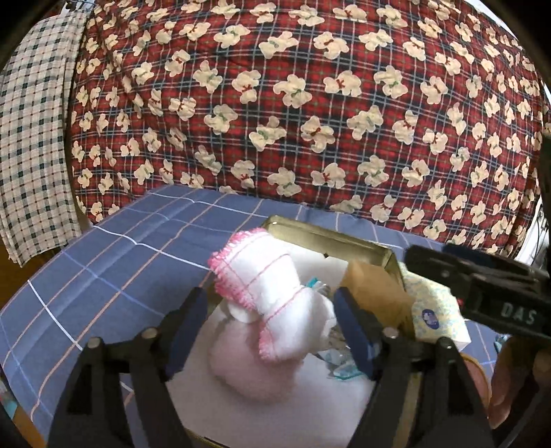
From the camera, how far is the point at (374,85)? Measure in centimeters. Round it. 30 cm
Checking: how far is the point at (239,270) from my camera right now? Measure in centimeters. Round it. 14 cm
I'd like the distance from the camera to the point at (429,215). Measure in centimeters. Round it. 43 cm
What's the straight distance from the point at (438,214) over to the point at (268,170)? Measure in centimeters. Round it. 46 cm
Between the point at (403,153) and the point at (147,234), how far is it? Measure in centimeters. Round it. 53 cm
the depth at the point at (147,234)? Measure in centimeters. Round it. 31 cm
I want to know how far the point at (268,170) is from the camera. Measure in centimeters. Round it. 45 cm
